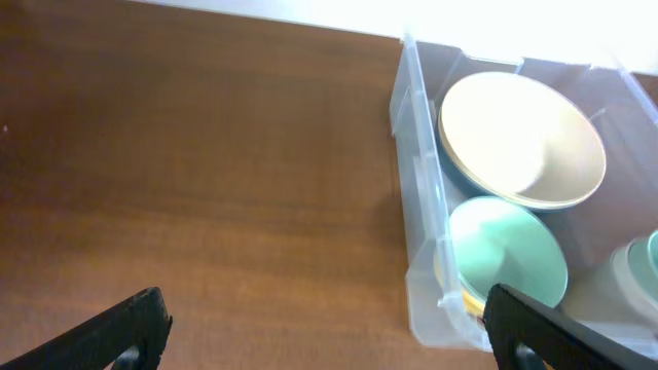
[INFO] gap fingertips the green cup at pixel (508,253): 13.8 in
